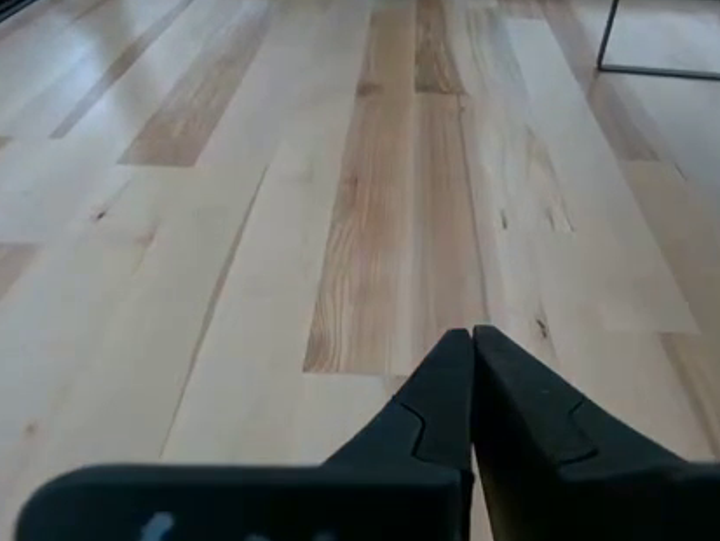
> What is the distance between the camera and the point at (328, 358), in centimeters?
23.6 cm.
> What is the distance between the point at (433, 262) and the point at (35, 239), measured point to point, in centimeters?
19.9 cm.
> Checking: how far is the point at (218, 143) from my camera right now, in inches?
14.4 in.
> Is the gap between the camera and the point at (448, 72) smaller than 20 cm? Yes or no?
No.
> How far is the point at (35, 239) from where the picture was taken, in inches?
11.7 in.
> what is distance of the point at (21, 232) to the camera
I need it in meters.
0.301 m.
